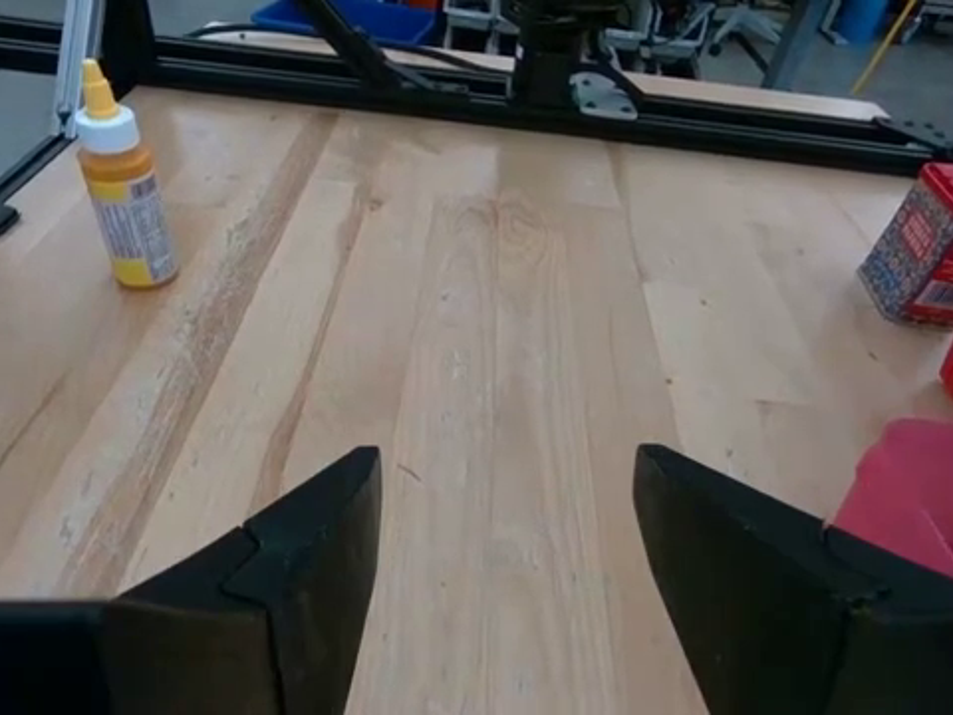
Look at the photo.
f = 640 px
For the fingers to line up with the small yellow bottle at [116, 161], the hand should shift 0.173 meters to the left.
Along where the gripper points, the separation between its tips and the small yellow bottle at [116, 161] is 0.233 meters.
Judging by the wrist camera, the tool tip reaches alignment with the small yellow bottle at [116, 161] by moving up.
